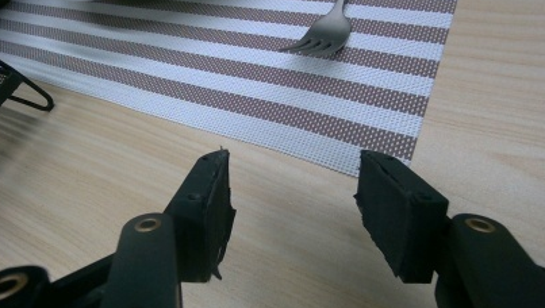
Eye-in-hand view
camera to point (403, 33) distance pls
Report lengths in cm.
The depth is 15.6 cm.
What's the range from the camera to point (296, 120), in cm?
14.6 cm or so.
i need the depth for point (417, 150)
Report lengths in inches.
Approximately 5.0 in.
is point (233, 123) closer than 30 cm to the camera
yes
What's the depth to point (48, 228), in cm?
14.8 cm from the camera.
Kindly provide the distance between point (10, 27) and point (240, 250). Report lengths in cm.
About 29.4 cm, straight-line.
